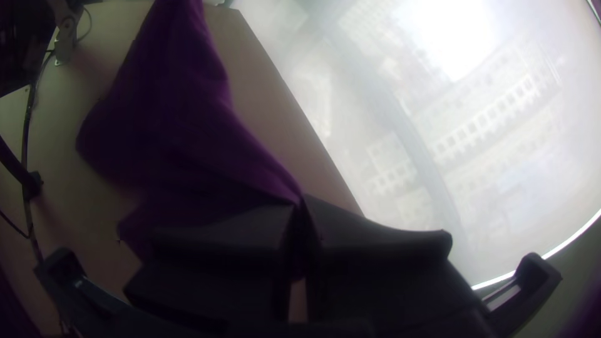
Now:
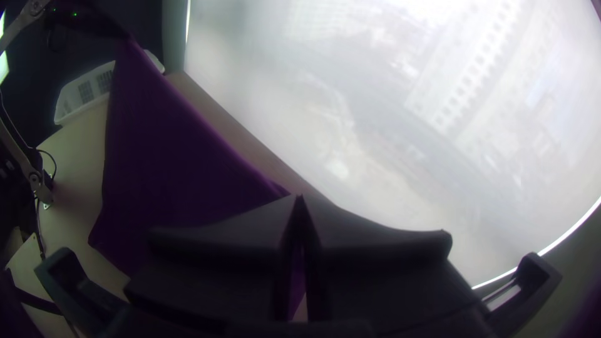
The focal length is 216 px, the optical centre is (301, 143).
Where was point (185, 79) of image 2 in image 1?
[238, 18]
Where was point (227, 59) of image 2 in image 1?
[280, 23]
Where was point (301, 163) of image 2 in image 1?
hidden
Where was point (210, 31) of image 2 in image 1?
out of view
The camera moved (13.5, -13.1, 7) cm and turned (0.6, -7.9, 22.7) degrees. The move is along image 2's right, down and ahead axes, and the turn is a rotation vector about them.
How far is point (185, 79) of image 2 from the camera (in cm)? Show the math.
In image 1: (238, 18)
Lens distortion: too large to triangulate
Depth ≈ 73.7 cm
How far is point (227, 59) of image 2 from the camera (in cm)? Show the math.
In image 1: (280, 23)
Lens distortion: too large to triangulate
Depth ≈ 83.2 cm
